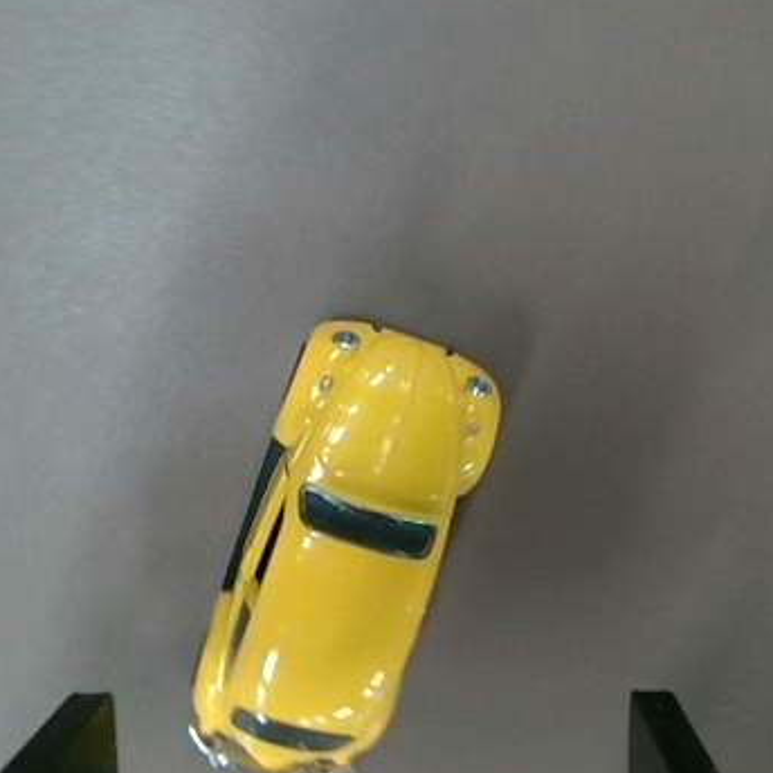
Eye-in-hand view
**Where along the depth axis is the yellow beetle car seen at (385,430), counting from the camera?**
7.2 inches

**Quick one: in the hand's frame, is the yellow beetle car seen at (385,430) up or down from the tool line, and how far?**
Up 2.0 inches

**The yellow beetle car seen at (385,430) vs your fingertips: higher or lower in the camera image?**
Higher

